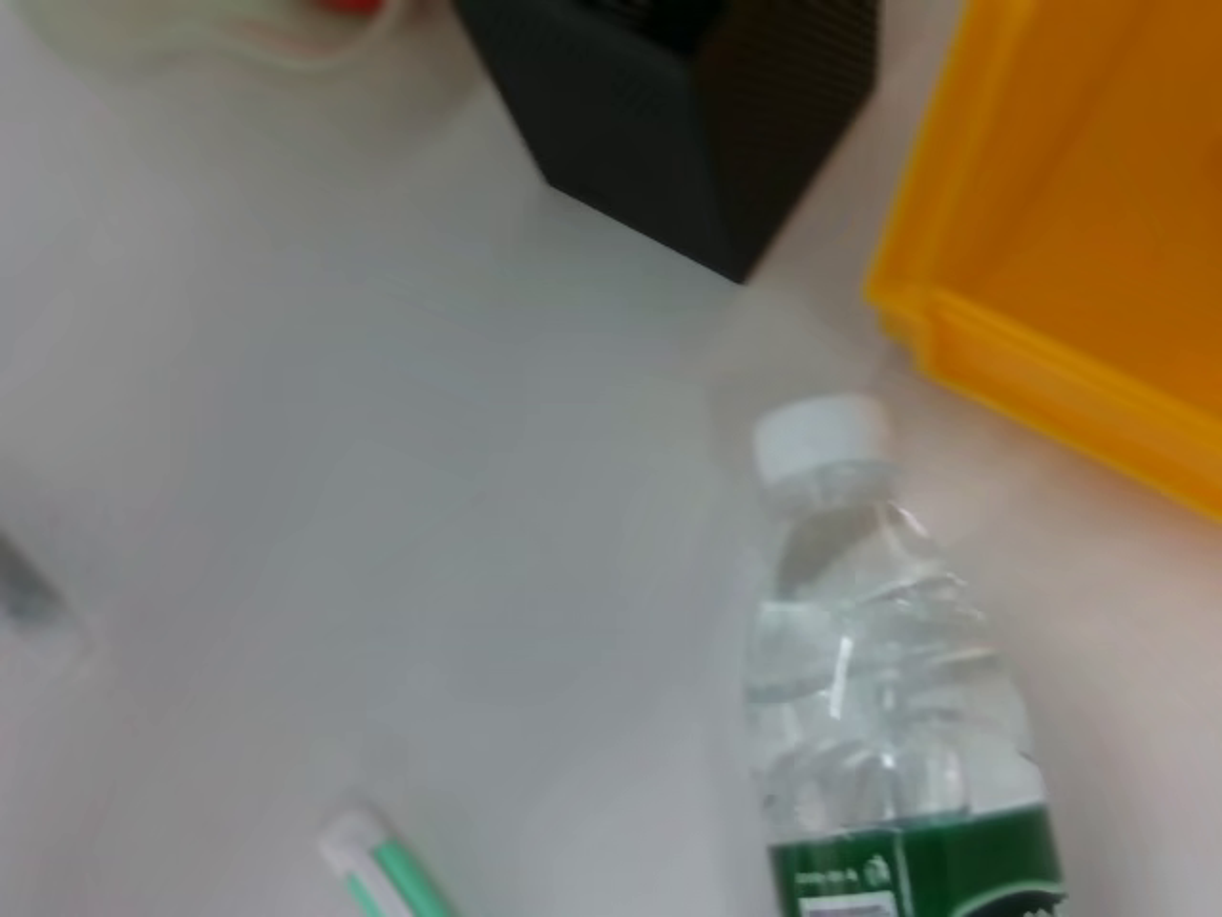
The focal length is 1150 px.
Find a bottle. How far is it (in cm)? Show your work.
Pixel: (892, 768)
Edges: (744, 698), (993, 646)
Size in the image = √((993 - 744)² + (698 - 646)²) = 254 px
Physical size ≈ 5.9 cm
Depth = focal length × physical size / size in the image = 1150 × 5.9 / 254 = 26.7 cm
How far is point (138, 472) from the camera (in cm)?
34.5
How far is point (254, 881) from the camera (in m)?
0.306
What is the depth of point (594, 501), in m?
0.316
